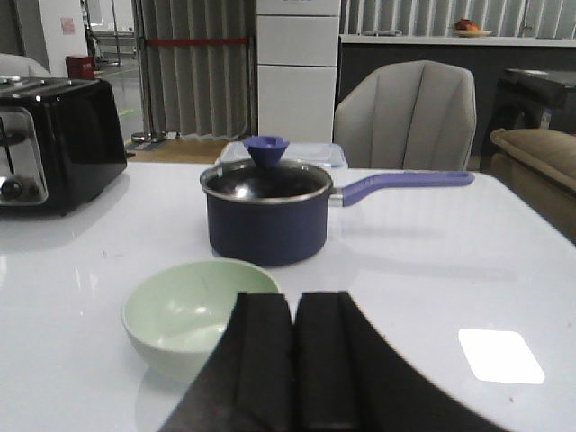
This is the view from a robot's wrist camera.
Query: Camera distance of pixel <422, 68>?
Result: approx. 1.577 meters
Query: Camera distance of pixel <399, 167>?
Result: approx. 1.652 meters
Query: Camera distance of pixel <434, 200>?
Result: approx. 0.763 meters
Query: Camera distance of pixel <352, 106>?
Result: approx. 1.580 meters
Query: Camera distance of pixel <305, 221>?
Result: approx. 0.531 meters
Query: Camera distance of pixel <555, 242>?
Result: approx. 0.621 meters
